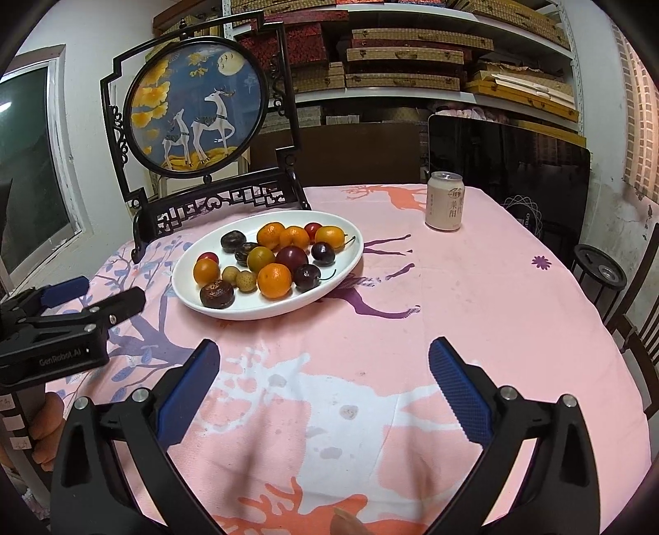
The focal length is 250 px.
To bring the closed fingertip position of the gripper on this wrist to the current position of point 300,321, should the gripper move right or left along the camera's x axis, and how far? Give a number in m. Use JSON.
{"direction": "left", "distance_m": 0.027}

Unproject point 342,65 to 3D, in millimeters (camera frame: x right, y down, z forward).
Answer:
(70, -906, 858)

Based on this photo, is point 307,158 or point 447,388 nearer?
point 447,388

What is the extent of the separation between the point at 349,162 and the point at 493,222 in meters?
0.836

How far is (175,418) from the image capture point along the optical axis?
0.205ft

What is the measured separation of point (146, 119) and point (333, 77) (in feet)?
2.895

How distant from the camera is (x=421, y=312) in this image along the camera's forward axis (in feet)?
0.801

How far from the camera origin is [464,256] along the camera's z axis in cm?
31.7

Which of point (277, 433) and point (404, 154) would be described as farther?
point (404, 154)

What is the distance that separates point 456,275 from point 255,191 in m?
0.417

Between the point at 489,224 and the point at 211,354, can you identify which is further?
the point at 489,224

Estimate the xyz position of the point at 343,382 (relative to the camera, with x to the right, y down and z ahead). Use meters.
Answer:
(0.014, 0.092, 0.192)

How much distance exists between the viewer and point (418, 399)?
0.548ft

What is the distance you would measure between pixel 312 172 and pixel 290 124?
2.394 feet

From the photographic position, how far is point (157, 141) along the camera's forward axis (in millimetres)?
374

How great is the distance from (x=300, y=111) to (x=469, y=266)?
3.666ft

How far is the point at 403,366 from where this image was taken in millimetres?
195

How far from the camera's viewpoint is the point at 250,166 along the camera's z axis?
3.844 ft

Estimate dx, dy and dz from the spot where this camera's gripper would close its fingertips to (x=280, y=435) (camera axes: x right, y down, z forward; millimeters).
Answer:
(-35, 86, 26)

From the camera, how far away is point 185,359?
0.217 metres

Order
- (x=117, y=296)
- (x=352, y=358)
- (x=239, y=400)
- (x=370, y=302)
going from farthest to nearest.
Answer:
(x=370, y=302) → (x=352, y=358) → (x=239, y=400) → (x=117, y=296)

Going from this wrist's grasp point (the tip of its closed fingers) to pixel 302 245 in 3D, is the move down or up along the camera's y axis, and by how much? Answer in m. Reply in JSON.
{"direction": "up", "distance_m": 0.068}

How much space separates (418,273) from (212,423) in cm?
27.2

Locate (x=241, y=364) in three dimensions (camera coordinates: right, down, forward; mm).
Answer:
(-77, 87, 211)

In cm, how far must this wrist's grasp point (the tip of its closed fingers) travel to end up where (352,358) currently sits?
9.4

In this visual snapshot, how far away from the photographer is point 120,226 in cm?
105.2

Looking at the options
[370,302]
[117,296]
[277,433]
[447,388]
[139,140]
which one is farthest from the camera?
[139,140]
